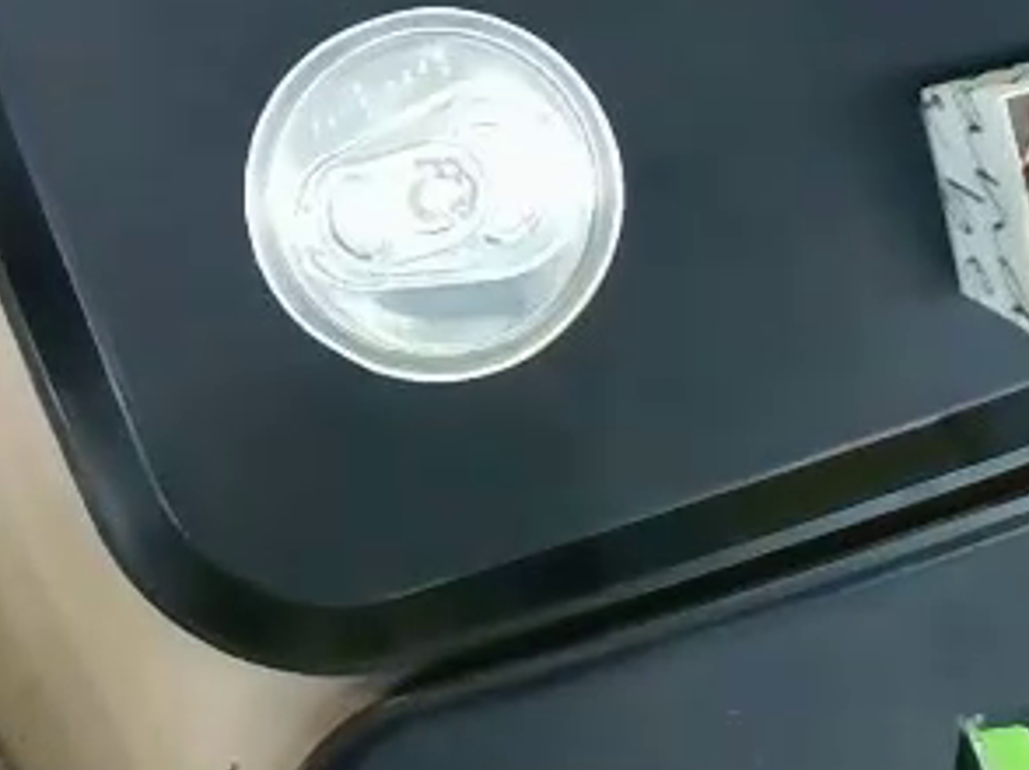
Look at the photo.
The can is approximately nine centimetres in width.
